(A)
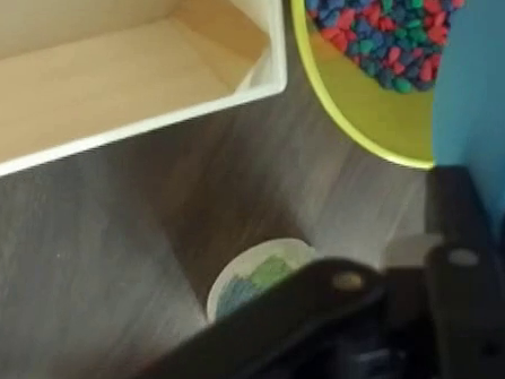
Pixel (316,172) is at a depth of thirty-seven centimetres.
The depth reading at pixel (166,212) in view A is thirty-four centimetres.
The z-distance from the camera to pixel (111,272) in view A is thirty-five centimetres.
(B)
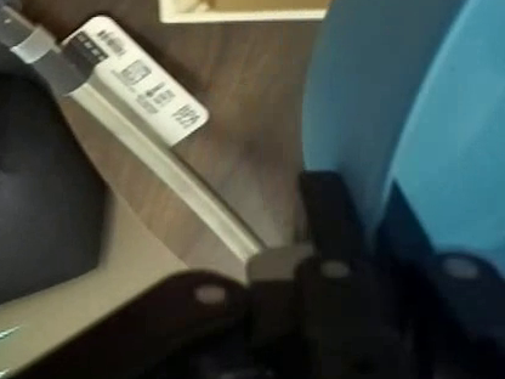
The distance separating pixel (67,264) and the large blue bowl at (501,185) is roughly one hundred thirty-one centimetres.
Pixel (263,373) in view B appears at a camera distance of thirteen centimetres.
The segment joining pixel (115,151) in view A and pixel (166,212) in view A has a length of four centimetres.
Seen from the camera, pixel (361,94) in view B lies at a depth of sixteen centimetres.
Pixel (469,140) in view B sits twenty-four centimetres from the camera.
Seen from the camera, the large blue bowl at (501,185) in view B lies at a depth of twenty-five centimetres.
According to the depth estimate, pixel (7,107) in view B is one hundred forty-six centimetres from the camera.
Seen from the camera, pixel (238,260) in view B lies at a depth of fifty centimetres.
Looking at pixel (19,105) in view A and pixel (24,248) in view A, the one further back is pixel (24,248) in view A.
